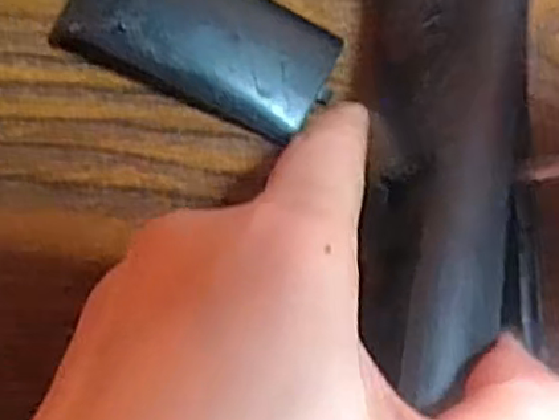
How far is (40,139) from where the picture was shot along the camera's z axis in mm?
217

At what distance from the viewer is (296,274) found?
0.454 ft

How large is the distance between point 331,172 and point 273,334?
1.44 inches

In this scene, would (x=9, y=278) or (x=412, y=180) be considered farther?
(x=9, y=278)

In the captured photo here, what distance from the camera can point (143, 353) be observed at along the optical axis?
0.454ft

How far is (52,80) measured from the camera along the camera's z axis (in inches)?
8.70

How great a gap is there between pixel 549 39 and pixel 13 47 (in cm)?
13.9

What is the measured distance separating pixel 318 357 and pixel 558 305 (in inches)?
3.62

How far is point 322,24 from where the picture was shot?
22.7 centimetres

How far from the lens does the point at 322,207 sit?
0.147m

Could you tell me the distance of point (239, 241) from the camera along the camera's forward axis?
0.140 metres

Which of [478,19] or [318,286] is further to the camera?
[478,19]

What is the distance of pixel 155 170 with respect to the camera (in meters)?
0.214

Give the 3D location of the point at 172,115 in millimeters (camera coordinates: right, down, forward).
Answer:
(-27, -24, 217)

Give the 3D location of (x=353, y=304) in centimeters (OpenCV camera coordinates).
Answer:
(1.2, 1.5, 14.0)

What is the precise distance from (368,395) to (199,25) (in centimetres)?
11.1

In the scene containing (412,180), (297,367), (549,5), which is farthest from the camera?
(549,5)

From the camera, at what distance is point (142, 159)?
215 mm

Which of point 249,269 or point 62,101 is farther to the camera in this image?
point 62,101

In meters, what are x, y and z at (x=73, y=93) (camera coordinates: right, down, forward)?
(-0.053, -0.030, 0.220)

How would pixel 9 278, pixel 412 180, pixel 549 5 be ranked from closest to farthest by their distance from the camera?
1. pixel 412 180
2. pixel 9 278
3. pixel 549 5

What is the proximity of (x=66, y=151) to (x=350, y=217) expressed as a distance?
0.308 ft
